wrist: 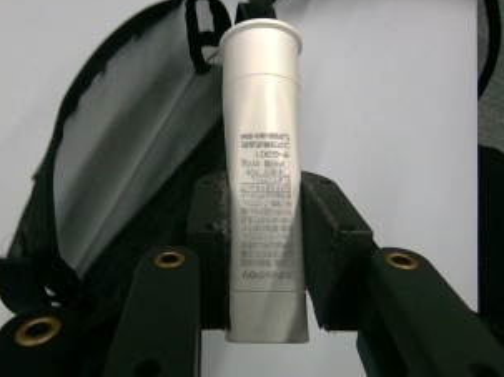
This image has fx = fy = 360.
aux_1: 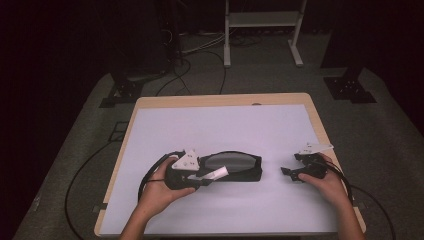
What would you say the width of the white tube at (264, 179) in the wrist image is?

approx. 2.1 centimeters

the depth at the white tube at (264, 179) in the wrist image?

approx. 10.4 centimeters

